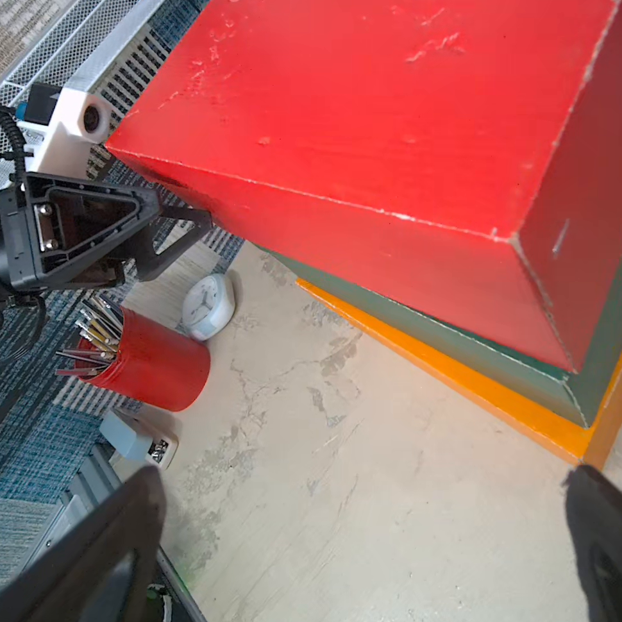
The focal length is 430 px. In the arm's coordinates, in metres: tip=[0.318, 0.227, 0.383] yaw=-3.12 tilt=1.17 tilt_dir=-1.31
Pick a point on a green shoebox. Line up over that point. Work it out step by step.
Green shoebox: pixel (571, 394)
Going straight down, the gripper lands at: (585, 577)
Offset right in the image ≈ 0.036 m (as if seen from straight overhead; perspective puts the point's pixel left of the landing spot)
Offset up in the image ≈ 0.067 m
Image right, in the arm's axes = (cos(yaw), sin(yaw)) = (cos(-3.12), sin(-3.12)) = (-1.000, -0.022)
Image up, in the arm's axes = (-sin(yaw), cos(yaw)) = (0.022, -1.000)
Move = offset right × image right + offset up × image up = 0.036 × (-1.000, -0.022) + 0.067 × (0.022, -1.000) = (-0.035, -0.068) m
New position = tip + move = (0.318, 0.227) + (-0.035, -0.068) = (0.283, 0.159) m
Distance to move = √((-0.035)² + (-0.068)²) = 0.076 m
Lined up already (within 0.02 m)? 0.076 ≥ 0.02, so no
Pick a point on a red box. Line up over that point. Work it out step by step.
Red box: pixel (408, 102)
Going straight down, the gripper lands at: (585, 577)
Offset right in the image ≈ 0.015 m (as if seen from straight overhead; perspective puts the point's pixel left of the landing spot)
Offset up in the image ≈ 0.127 m
Image right, in the arm's axes = (cos(yaw), sin(yaw)) = (cos(-3.12), sin(-3.12)) = (-1.000, -0.022)
Image up, in the arm's axes = (-sin(yaw), cos(yaw)) = (0.022, -1.000)
Move = offset right × image right + offset up × image up = 0.015 × (-1.000, -0.022) + 0.127 × (0.022, -1.000) = (-0.012, -0.127) m
New position = tip + move = (0.318, 0.227) + (-0.012, -0.127) = (0.306, 0.100) m
Distance to move = √((-0.012)² + (-0.127)²) = 0.128 m
Lined up already (within 0.02 m)? 0.128 ≥ 0.02, so no
